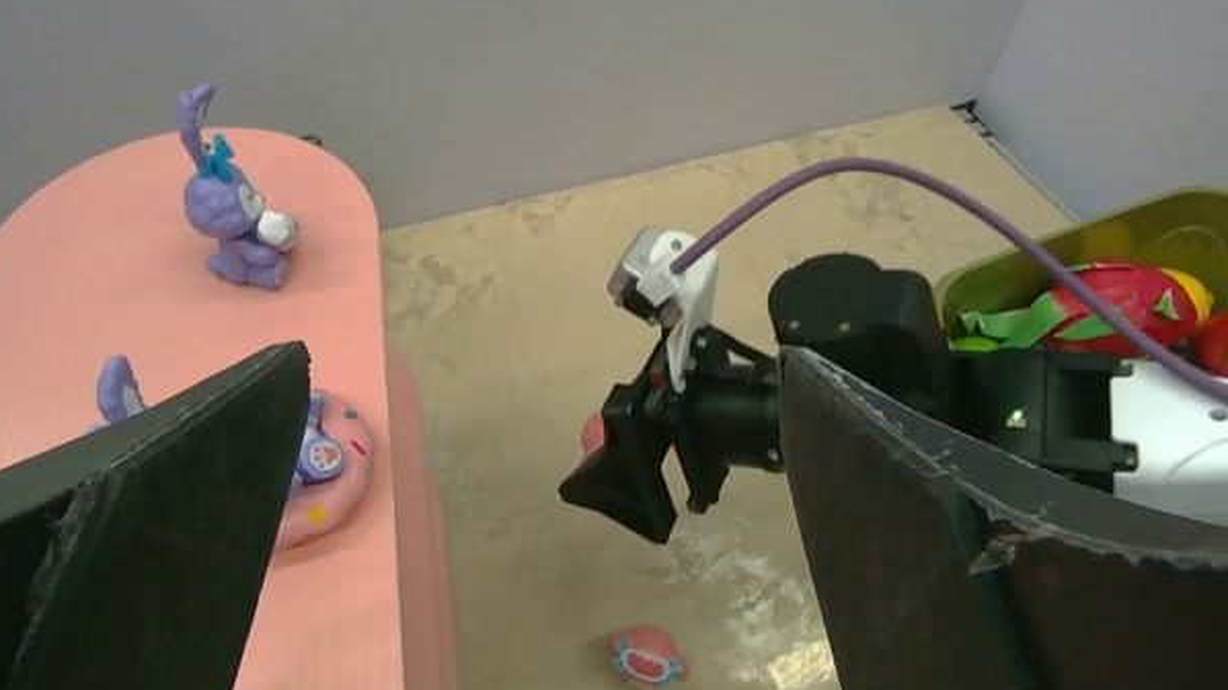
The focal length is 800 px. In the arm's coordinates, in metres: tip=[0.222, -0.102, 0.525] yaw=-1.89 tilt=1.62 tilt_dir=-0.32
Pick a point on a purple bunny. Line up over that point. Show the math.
Purple bunny: pixel (226, 210)
Spot straight below the gripper: (551, 652)
Gap right in the picture ≈ -0.137 m
Gap up in the picture ≈ 0.153 m
Picture right, in the arm's axes = (cos(yaw), sin(yaw)) = (cos(-1.89), sin(-1.89)) = (-0.314, -0.949)
Picture up, in the arm's axes = (-sin(yaw), cos(yaw)) = (0.949, -0.314)
Move = gap right × picture right + gap up × picture up = -0.137 × (-0.314, -0.949) + 0.153 × (0.949, -0.314) = (0.188, 0.082) m
Goal = tip + move = (0.222, -0.102) + (0.188, 0.082) = (0.410, -0.020) m
Length of the move = √(0.188² + 0.082²) = 0.205 m
Lined up before the move (within 0.02 m)? 0.205 ≥ 0.02, so no
